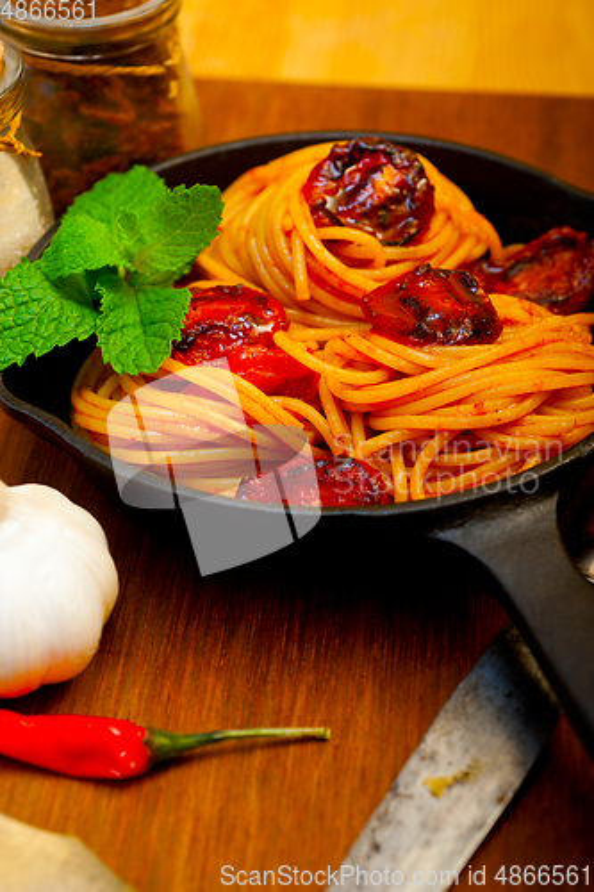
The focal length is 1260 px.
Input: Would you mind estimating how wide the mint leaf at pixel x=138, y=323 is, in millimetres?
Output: I'd put it at 26 mm.
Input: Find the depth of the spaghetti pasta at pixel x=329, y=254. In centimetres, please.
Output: Somewhere near 40.3 cm.
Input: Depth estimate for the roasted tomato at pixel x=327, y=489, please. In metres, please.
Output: About 0.345 m from the camera.
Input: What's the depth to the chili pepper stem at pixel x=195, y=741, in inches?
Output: 12.9 in.
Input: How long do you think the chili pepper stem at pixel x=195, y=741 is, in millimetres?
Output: That's around 48 mm.
